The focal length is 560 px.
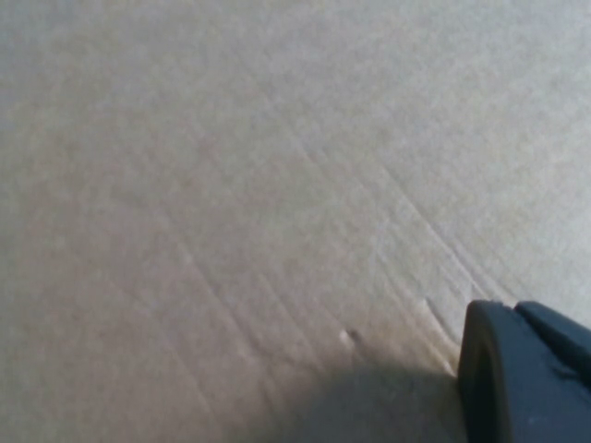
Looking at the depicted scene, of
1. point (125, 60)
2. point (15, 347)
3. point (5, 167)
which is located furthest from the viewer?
point (125, 60)

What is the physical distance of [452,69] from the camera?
0.656 ft

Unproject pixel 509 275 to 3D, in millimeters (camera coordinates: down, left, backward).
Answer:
(14, -59, -159)

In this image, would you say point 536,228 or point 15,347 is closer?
point 15,347

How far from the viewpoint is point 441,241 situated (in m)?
0.16

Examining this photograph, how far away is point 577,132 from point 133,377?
162 mm

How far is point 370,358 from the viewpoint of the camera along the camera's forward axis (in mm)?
140

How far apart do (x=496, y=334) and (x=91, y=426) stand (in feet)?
0.28

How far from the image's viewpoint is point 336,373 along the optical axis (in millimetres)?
136

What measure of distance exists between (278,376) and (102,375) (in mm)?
40

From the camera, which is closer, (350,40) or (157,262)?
(157,262)

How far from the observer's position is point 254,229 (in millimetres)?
154

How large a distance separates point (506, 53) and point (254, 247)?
0.13m

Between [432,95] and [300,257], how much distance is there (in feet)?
0.27

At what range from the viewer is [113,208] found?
0.493ft

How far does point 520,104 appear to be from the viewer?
196 mm

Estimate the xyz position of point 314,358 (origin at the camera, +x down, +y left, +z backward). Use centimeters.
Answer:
(3.2, -0.4, -13.7)

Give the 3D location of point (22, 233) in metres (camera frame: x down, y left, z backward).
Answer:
(0.002, 0.069, -0.143)

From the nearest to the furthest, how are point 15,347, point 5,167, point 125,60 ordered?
point 15,347 → point 5,167 → point 125,60

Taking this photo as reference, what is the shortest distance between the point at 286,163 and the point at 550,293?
0.274ft

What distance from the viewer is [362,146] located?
0.17m

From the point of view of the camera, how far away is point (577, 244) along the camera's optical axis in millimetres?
169

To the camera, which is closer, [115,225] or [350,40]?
[115,225]
